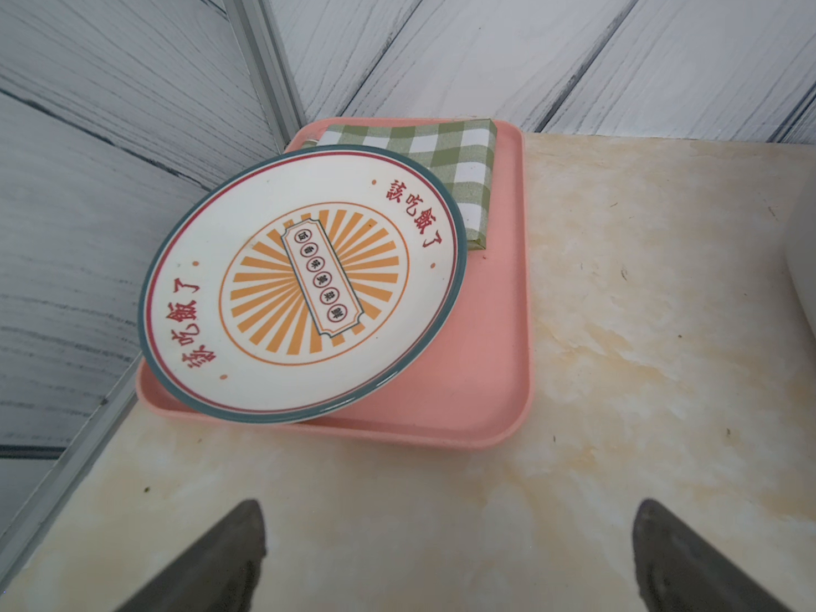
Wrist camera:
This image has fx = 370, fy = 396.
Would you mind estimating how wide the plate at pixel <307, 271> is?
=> Around 195 millimeters across.
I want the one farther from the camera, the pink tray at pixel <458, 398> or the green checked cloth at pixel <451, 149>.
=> The green checked cloth is more distant.
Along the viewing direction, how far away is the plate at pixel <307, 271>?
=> Estimated at 246 millimeters.
